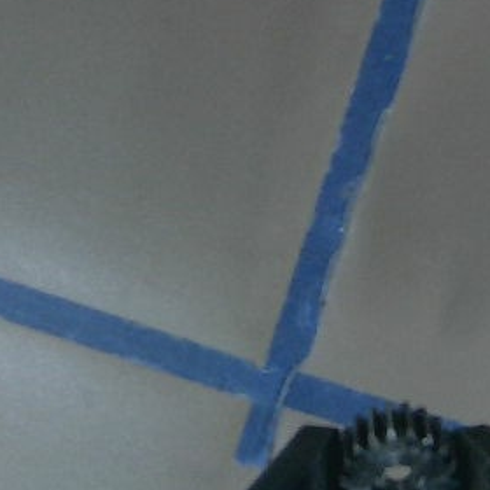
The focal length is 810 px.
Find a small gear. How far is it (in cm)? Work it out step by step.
Pixel: (396, 480)
Edge pixels: (342, 474), (454, 474)
Size in the image = 454 - 342 = 112 px
Actual size ≈ 2.0 cm
Depth = focal length * actual size / size in the image = 810 * 2.0 / 112 = 14.5 cm
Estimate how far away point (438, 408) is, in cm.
20.7
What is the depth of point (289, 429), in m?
0.209
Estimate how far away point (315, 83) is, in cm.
19.4
